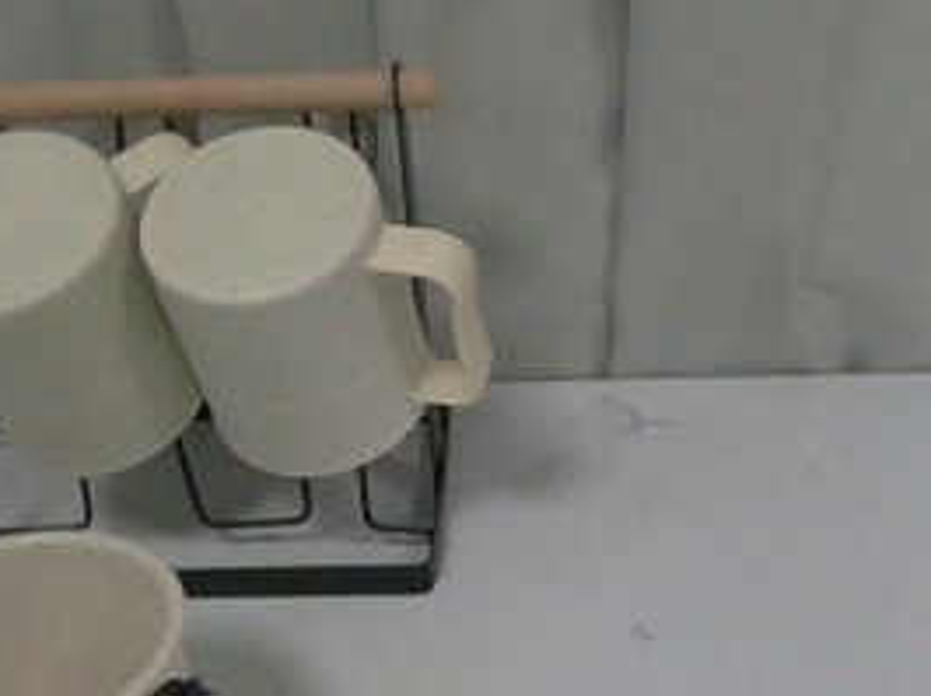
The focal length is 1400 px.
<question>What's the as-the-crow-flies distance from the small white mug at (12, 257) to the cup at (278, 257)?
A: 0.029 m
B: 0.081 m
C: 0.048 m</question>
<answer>B</answer>
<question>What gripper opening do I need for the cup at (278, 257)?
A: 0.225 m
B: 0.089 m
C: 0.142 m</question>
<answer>B</answer>
